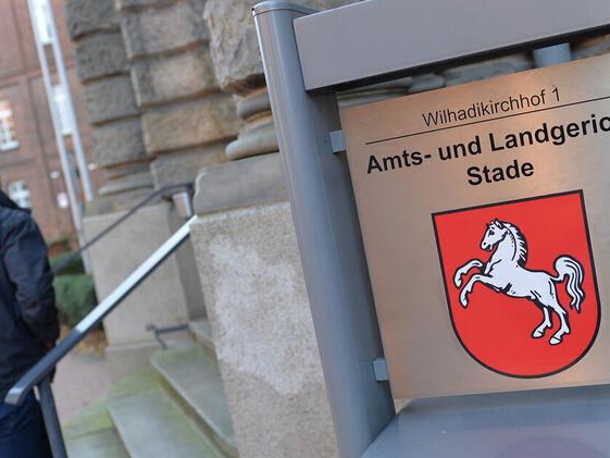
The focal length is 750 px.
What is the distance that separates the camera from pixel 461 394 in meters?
1.55

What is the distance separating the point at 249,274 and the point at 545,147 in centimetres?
127

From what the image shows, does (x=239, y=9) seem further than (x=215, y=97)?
No

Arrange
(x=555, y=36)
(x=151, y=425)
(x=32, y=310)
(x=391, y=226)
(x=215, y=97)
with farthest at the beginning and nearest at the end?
(x=215, y=97) > (x=151, y=425) > (x=32, y=310) > (x=391, y=226) > (x=555, y=36)

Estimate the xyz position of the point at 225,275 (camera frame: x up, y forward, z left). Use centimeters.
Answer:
(-16, 251, 27)

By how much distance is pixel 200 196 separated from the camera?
2.57 meters

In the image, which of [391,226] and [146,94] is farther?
[146,94]

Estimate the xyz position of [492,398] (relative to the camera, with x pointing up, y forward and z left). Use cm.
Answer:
(-36, 161, -40)

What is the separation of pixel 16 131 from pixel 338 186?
29076 mm

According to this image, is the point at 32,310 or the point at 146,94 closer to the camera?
the point at 32,310

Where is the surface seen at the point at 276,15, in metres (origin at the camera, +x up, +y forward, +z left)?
(0.40, 1.42, 0.05)

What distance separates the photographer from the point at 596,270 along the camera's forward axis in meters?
1.41

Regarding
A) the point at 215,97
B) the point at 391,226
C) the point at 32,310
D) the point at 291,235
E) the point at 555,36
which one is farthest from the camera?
the point at 215,97

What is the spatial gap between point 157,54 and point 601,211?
4.94 meters

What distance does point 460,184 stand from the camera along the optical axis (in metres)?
1.47

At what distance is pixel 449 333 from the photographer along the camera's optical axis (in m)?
1.53

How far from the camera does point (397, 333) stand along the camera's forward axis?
1.57 metres

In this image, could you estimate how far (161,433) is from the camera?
4167 millimetres

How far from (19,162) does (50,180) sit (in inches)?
67.5

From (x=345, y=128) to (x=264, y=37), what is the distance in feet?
0.82

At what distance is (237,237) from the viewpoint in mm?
2469

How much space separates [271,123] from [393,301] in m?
1.19

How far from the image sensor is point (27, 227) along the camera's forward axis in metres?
3.08
